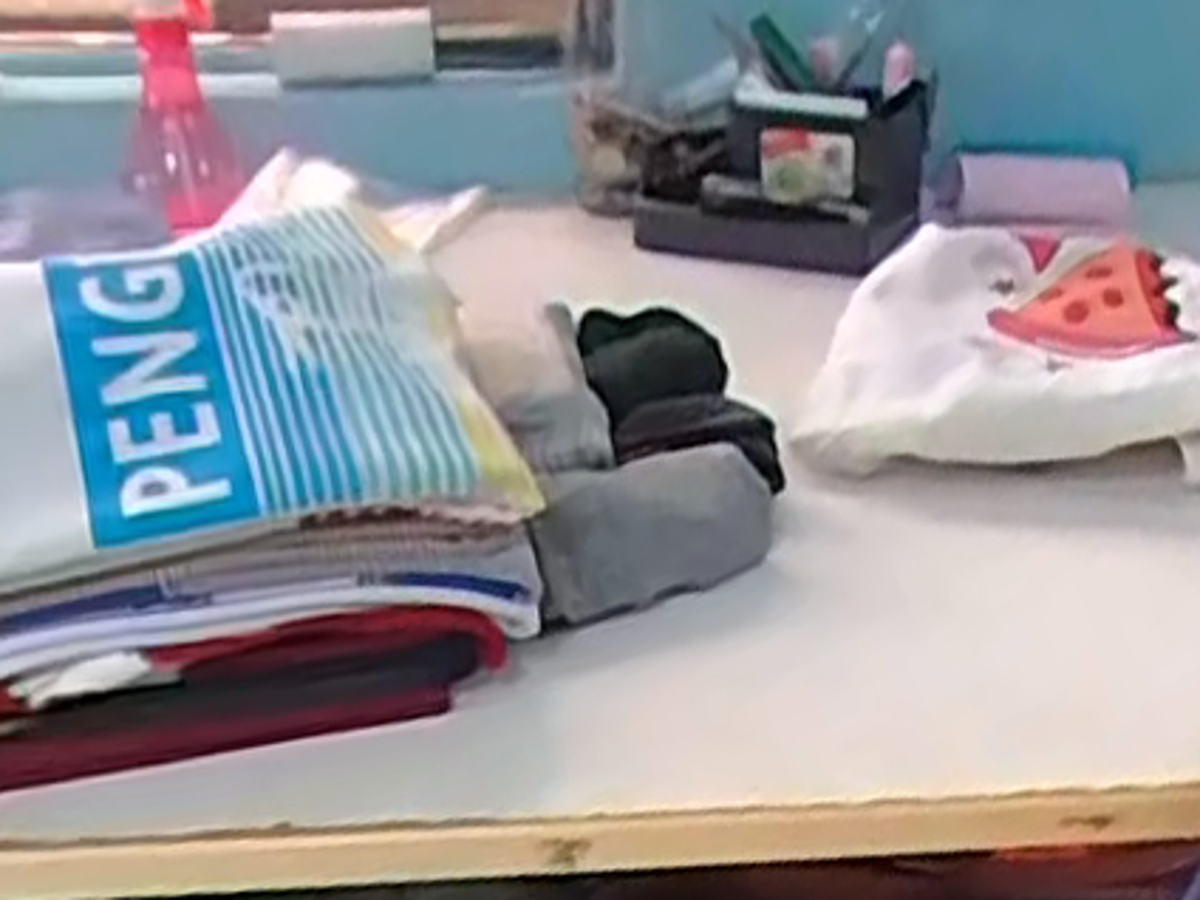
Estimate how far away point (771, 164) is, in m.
0.968
